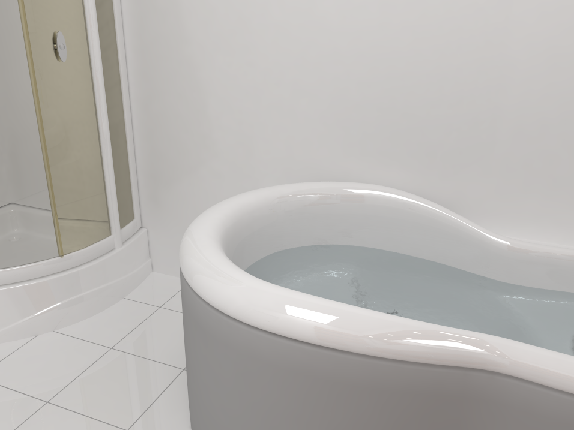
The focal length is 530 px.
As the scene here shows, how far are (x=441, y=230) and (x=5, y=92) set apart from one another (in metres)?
2.20

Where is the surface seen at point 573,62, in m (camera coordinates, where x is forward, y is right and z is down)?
(1.71, 0.91, -0.49)

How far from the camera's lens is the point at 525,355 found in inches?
46.5

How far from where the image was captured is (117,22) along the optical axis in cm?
223

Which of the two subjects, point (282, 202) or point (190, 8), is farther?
point (190, 8)

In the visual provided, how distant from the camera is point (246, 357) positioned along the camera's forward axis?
128 cm

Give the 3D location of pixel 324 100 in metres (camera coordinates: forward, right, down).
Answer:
(2.06, 0.14, -0.44)

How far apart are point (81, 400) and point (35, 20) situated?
133 centimetres

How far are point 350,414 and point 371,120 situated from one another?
3.76 feet

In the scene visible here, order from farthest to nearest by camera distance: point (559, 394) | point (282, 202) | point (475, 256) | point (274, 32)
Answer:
point (274, 32) → point (282, 202) → point (475, 256) → point (559, 394)

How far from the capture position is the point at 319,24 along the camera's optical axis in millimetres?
1966

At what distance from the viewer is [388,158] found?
6.70 ft

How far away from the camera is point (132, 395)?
73.0 inches

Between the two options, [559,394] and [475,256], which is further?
[475,256]

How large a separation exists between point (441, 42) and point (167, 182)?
1.34 m

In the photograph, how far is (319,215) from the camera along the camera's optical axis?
1983 mm

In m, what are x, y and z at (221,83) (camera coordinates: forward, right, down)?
(2.20, -0.27, -0.55)

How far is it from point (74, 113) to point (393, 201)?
1268 millimetres

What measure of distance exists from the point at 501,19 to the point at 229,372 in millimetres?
1394

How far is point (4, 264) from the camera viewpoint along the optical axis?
8.28ft

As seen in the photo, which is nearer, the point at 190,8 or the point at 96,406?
the point at 96,406

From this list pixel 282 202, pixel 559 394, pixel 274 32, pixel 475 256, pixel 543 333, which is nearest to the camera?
pixel 559 394

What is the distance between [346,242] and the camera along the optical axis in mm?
2024
